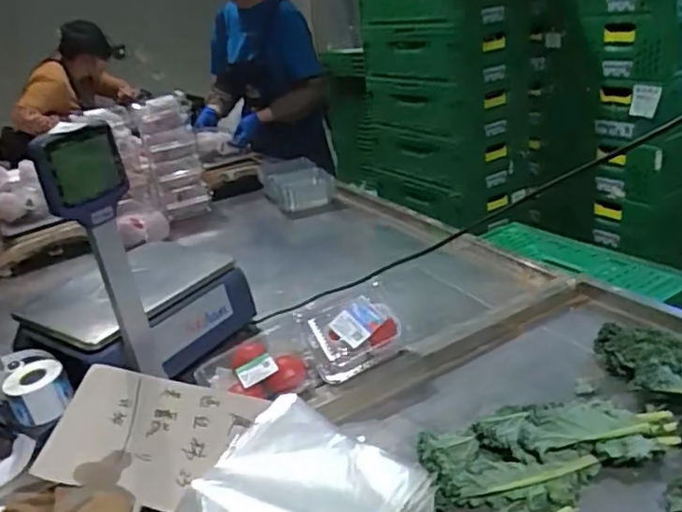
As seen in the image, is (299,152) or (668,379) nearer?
(668,379)

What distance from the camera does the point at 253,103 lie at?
2.174 metres

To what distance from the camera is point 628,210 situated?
2141 mm

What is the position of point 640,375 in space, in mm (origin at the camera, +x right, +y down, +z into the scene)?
(444, 176, 909)

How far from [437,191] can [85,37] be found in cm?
162.7

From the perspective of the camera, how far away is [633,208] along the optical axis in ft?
7.013

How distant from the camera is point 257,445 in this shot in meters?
0.861

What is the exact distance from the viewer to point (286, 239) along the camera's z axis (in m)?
1.755

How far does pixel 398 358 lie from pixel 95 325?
0.499m

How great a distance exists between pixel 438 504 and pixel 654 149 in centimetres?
156.6

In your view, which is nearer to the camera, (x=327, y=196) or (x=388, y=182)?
(x=327, y=196)

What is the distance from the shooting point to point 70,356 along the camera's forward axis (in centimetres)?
98.0

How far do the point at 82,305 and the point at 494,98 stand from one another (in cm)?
166.1

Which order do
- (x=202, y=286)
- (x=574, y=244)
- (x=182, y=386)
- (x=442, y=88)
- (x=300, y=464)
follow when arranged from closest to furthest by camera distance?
1. (x=300, y=464)
2. (x=182, y=386)
3. (x=202, y=286)
4. (x=574, y=244)
5. (x=442, y=88)

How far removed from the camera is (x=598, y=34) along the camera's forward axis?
2051mm

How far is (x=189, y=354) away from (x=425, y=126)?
1580 millimetres

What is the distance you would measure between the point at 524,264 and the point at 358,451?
633 millimetres

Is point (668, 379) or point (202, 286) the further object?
point (202, 286)

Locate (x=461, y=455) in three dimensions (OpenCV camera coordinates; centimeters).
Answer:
(16.1, 26.7, 82.2)

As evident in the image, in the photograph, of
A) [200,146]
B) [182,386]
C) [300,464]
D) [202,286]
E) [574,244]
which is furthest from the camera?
[200,146]

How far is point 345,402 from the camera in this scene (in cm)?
95.5

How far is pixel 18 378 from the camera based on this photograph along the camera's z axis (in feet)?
3.159

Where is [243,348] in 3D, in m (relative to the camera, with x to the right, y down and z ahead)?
(-0.156, 0.149, 0.990)
